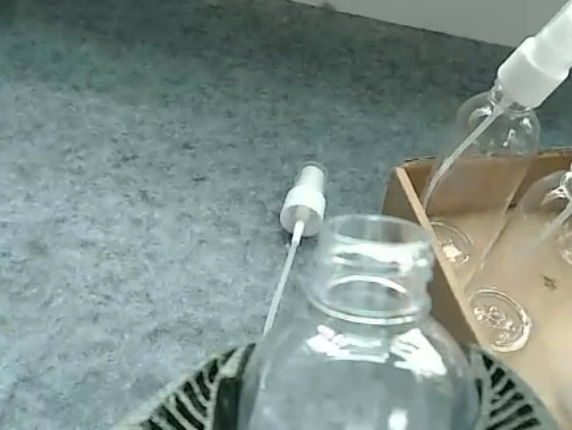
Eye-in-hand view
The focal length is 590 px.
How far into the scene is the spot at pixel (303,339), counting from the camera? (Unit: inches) approx. 4.3 inches
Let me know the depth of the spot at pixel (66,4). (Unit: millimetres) approx. 448 millimetres
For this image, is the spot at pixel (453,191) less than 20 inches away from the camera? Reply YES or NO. YES
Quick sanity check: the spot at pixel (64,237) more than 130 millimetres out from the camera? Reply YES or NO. YES
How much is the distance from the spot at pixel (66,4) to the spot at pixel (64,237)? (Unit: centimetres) approx. 21.6 centimetres
